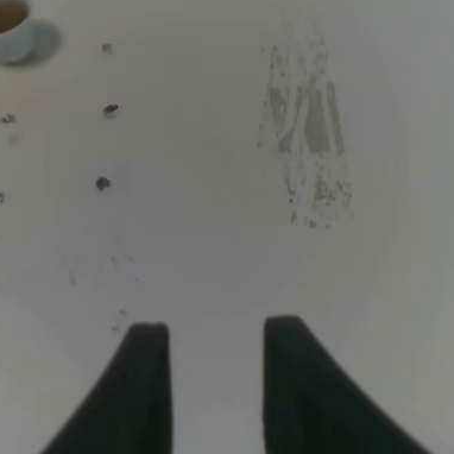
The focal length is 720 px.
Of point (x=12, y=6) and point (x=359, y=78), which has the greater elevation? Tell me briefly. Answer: The one that's higher is point (x=12, y=6).
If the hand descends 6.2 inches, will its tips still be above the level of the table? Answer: yes
